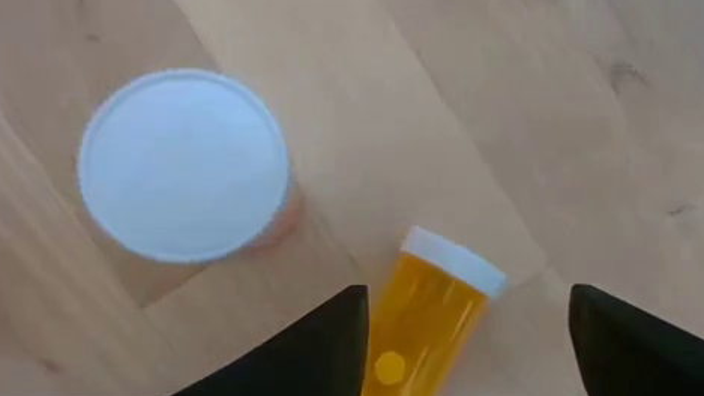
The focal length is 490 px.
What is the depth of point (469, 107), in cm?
13.5
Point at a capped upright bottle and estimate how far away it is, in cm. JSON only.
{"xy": [185, 162], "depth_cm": 6.3}
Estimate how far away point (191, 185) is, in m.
0.062
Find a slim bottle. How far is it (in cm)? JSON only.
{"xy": [418, 341], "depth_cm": 11.6}
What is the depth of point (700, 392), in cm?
6.3
